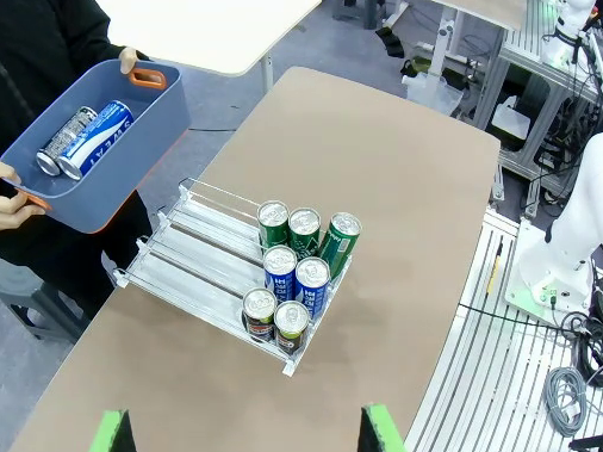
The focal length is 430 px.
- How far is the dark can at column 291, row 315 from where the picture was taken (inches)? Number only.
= 24.5
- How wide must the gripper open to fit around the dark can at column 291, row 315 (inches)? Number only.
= 1.8
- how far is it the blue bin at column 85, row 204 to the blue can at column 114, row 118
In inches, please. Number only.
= 6.6
